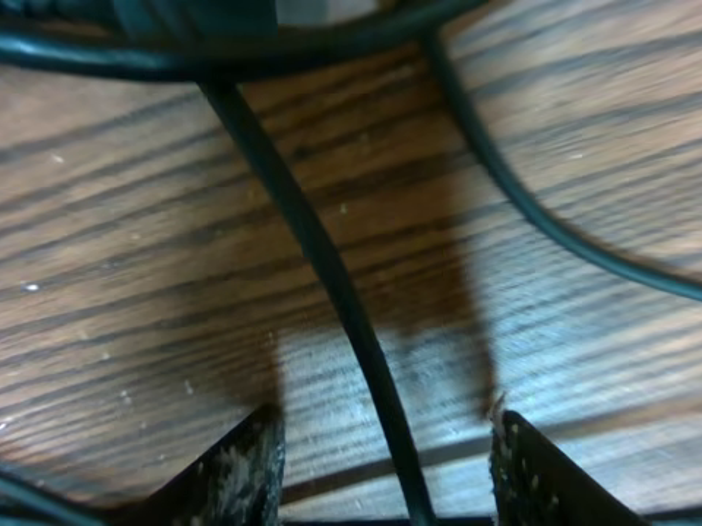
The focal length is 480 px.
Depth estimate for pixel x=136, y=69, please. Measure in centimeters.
7.5 cm
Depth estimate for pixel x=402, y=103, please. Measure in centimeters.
7.7 cm
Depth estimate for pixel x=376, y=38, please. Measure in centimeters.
7.2 cm
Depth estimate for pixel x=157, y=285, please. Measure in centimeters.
9.1 cm
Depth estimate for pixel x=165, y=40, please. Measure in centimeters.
7.5 cm
